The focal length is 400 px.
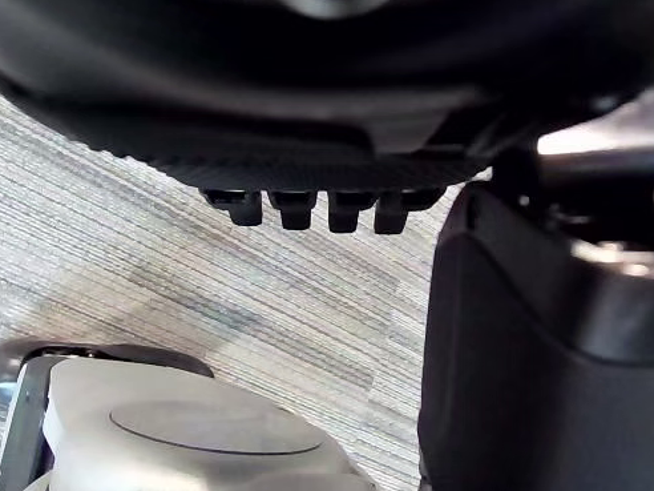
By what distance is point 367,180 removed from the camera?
69 mm

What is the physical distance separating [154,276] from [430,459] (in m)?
0.374

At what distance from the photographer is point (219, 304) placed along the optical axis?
40.8cm

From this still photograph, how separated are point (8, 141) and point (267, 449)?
0.391m

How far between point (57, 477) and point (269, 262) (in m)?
0.313

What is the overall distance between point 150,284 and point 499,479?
38.9 cm

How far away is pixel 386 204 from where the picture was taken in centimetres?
10.3

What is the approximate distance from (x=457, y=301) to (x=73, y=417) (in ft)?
0.550

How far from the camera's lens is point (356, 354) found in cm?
46.3

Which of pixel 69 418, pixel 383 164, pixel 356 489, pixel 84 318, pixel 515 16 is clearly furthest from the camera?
pixel 84 318

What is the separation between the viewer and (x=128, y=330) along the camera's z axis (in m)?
0.368

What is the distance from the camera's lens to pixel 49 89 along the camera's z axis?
0.051m

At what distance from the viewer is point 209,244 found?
41.7cm

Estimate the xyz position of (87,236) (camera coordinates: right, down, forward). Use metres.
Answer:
(-0.228, -0.009, 0.370)

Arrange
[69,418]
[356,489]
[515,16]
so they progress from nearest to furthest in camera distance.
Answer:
[515,16] < [356,489] < [69,418]

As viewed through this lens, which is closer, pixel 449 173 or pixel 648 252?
pixel 648 252

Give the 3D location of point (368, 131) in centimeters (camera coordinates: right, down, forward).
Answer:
(0.6, -1.6, 5.4)

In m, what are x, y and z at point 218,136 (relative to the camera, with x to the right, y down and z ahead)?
(-0.015, -0.015, 0.056)

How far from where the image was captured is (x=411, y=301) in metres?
0.512

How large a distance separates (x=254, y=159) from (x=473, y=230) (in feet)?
0.118

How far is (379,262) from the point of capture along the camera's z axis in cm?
50.3

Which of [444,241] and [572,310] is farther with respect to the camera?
[444,241]

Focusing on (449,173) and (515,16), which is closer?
(515,16)
